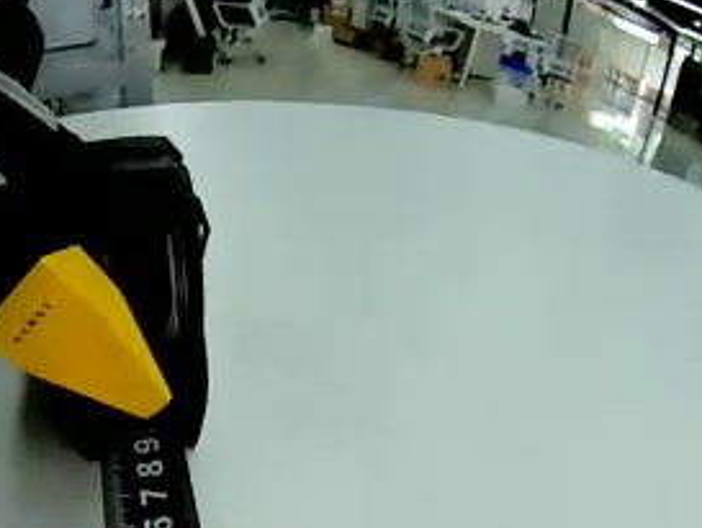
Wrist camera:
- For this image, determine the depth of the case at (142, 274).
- Around 5.6 in
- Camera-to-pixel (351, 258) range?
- Around 11.0 in
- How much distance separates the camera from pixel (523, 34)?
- Around 175.5 in
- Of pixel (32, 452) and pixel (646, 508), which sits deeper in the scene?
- Pixel (646, 508)
